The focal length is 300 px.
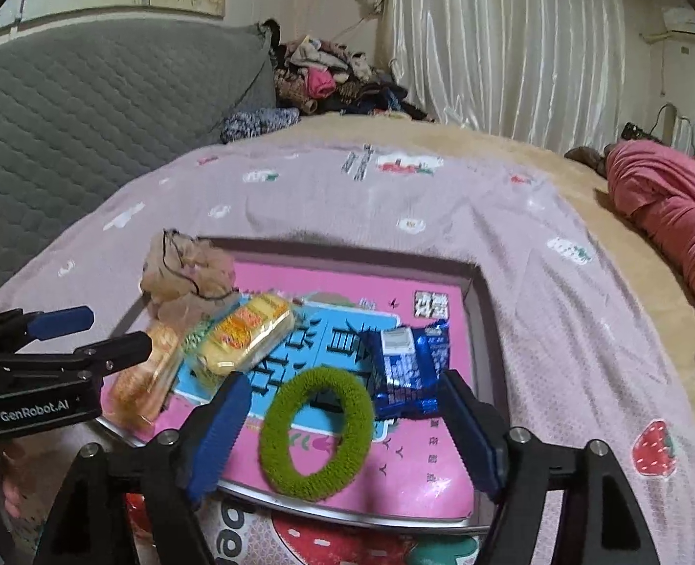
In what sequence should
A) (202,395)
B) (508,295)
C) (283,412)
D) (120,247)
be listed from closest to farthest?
(283,412)
(202,395)
(508,295)
(120,247)

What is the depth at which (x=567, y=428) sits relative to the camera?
6.21 inches

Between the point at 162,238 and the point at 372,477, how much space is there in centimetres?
26.9

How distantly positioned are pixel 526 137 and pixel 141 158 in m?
2.590

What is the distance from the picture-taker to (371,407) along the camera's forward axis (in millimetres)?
165

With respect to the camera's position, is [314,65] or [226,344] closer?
[226,344]

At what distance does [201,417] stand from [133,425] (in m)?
0.144

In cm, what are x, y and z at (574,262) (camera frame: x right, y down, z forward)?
(30.6, -3.0, 32.0)

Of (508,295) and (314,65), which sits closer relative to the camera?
(508,295)

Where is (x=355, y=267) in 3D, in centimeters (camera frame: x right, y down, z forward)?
(0.8, -1.4, 29.7)

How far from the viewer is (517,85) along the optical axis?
171.3 centimetres

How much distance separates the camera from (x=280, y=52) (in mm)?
1384

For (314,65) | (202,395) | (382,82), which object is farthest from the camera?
(382,82)

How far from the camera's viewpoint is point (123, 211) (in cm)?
43.8

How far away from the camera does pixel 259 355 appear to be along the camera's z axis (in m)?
0.209

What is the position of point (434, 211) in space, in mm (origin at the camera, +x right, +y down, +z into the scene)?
(121, -100, 399)

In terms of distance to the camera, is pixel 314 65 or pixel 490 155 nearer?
pixel 490 155

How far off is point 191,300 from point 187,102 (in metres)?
0.948

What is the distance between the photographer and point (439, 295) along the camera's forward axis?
0.895 ft

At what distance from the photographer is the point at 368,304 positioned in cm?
26.8

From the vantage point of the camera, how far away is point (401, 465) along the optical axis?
15.5 centimetres

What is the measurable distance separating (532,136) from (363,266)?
8.374ft

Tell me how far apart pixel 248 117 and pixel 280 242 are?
3.300ft
